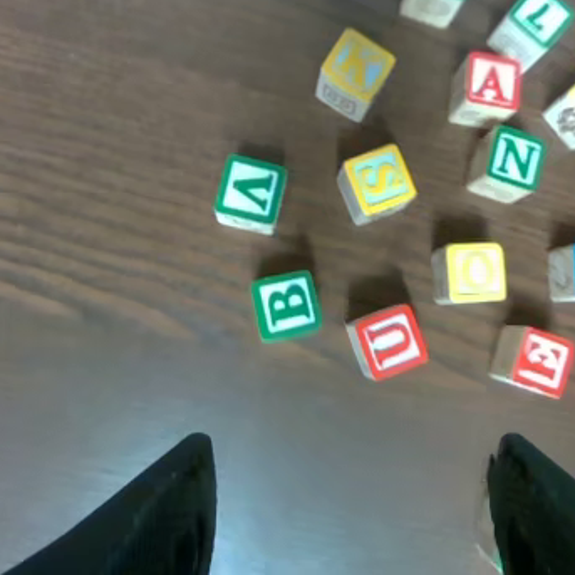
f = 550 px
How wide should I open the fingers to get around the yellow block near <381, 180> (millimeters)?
28
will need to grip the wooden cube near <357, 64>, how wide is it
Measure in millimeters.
30
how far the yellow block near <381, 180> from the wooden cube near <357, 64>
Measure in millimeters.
61
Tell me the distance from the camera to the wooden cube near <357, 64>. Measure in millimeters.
279
